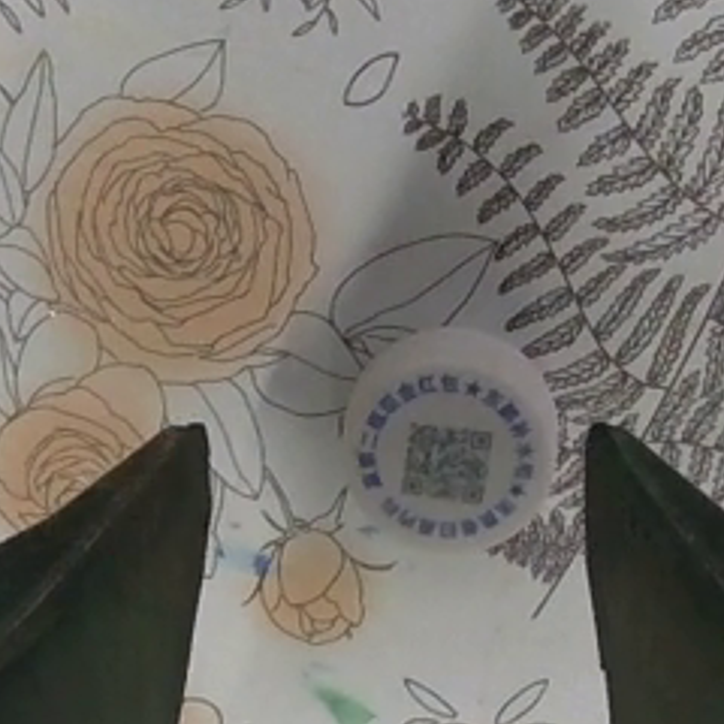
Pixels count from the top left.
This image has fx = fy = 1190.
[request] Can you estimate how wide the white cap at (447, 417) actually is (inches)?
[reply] 1.2
